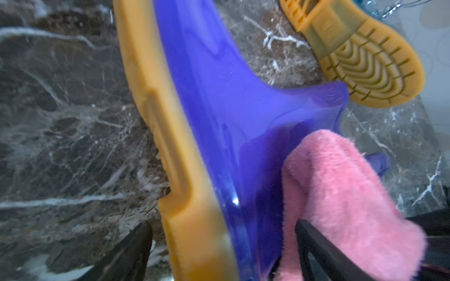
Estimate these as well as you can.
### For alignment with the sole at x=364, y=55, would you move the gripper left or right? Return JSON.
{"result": "right"}

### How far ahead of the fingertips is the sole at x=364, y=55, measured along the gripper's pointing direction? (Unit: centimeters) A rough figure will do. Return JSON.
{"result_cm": 18}

